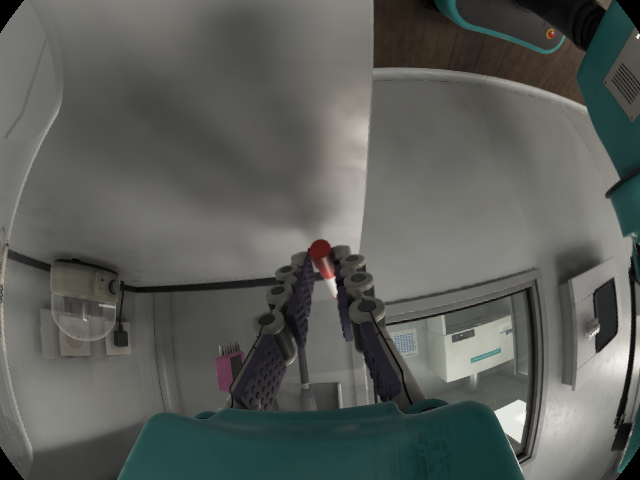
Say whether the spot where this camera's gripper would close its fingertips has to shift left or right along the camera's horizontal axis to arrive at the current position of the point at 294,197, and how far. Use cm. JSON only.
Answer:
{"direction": "left", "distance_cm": 1.9}

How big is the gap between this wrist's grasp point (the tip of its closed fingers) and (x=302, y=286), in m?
0.030

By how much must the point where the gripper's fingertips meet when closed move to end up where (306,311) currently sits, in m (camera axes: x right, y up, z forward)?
(-0.009, -0.017, -0.024)

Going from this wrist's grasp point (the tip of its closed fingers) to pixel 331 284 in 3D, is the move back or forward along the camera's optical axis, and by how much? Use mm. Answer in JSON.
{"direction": "forward", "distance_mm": 57}

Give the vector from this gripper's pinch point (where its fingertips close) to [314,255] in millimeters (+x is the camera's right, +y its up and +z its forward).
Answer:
(-5, 13, -2)

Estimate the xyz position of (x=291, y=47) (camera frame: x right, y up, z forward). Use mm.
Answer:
(-9, 62, 56)

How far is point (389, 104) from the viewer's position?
73.7cm

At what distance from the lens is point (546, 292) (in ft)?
1.514

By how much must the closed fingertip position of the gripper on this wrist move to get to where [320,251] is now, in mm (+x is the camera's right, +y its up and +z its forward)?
(-1, 15, -1)

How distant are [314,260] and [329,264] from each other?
0.011 m

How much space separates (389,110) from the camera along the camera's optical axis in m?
0.727

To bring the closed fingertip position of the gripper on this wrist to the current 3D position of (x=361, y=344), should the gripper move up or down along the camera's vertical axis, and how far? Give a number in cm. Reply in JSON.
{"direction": "down", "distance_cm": 2.1}

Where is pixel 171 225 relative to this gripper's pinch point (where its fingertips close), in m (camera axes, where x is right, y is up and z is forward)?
(-0.130, 0.035, 0.022)

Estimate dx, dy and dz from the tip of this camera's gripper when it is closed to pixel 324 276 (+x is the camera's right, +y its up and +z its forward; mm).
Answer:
(2, -6, 34)

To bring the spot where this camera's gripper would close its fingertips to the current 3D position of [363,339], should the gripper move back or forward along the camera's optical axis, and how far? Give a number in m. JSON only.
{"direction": "back", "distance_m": 0.068}

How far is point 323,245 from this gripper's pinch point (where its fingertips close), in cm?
1.9

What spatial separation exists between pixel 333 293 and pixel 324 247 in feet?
0.347

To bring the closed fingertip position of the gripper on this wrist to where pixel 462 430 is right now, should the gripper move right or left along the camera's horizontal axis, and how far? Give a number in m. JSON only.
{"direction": "right", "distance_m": 0.023}

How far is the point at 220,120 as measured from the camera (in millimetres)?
82
